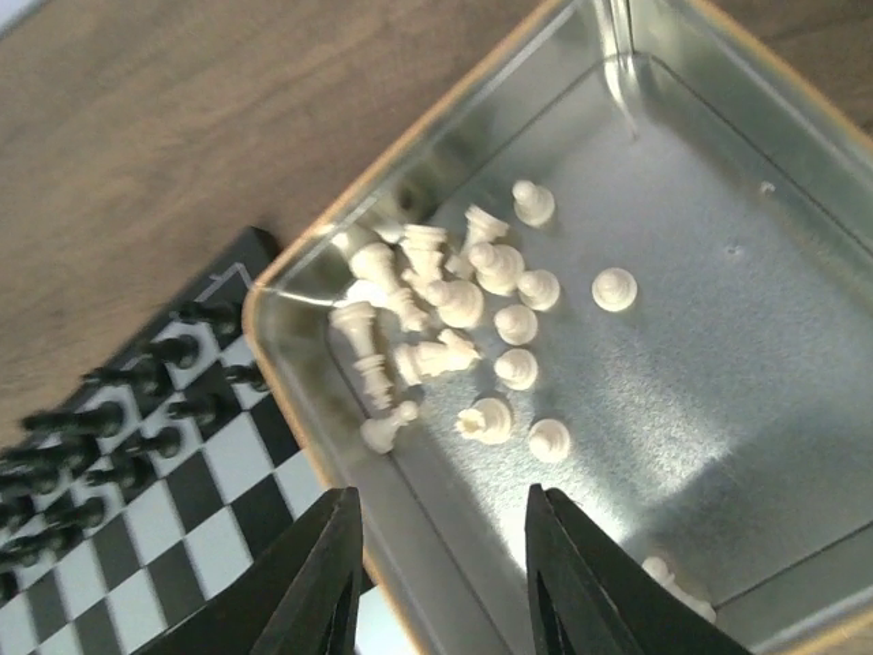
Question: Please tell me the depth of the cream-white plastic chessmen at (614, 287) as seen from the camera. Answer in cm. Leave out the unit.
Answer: 19.4

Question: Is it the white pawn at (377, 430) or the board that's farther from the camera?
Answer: board

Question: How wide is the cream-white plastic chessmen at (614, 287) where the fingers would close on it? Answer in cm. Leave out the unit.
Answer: 1.6

